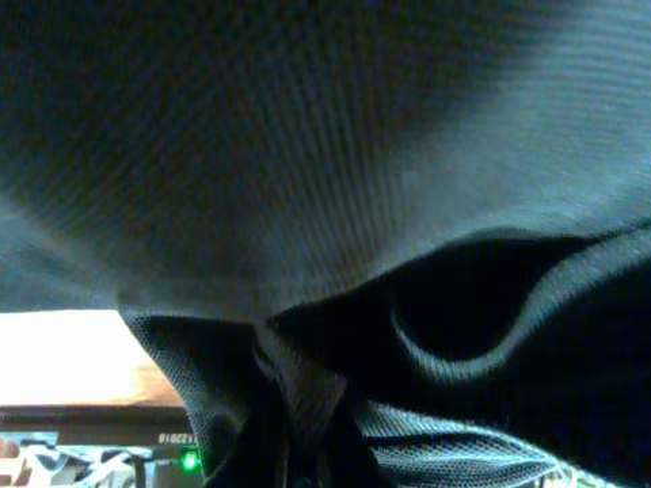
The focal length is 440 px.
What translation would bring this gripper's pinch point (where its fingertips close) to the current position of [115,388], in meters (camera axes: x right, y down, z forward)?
(-0.135, 0.063, 0.191)

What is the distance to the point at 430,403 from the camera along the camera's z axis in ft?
0.326

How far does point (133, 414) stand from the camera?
321 mm

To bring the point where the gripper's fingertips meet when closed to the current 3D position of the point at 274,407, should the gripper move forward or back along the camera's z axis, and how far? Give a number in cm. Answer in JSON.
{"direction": "back", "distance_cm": 1.8}

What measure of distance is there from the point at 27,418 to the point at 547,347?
1.213ft

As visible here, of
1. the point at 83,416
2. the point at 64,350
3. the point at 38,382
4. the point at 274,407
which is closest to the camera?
the point at 274,407

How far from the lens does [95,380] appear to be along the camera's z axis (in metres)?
0.272

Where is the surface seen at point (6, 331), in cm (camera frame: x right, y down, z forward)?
(-15.6, 4.3, 20.5)

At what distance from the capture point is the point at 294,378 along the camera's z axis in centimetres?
8.4

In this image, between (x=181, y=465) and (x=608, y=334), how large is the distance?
0.292 metres

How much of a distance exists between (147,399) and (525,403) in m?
0.280

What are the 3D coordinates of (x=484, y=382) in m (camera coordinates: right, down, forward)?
(0.036, 0.032, 0.101)

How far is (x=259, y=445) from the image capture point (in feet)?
0.210

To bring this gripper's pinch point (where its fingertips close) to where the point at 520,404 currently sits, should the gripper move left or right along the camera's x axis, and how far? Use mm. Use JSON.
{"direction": "right", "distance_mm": 50}

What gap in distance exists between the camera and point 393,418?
98 mm

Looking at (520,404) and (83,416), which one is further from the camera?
(83,416)

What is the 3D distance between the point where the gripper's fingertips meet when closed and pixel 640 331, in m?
0.081

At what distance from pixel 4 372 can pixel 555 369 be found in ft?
0.975

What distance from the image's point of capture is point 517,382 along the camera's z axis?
103 millimetres

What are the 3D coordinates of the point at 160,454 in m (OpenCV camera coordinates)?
(-0.117, 0.150, 0.306)

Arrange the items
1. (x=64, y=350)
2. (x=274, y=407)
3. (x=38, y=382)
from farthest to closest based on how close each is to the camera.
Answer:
1. (x=38, y=382)
2. (x=64, y=350)
3. (x=274, y=407)

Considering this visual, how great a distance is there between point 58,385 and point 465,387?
0.281 m

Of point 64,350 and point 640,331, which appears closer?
point 640,331

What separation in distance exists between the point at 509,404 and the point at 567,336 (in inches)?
0.82

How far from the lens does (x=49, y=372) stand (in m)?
0.259

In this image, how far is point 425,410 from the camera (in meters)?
0.099
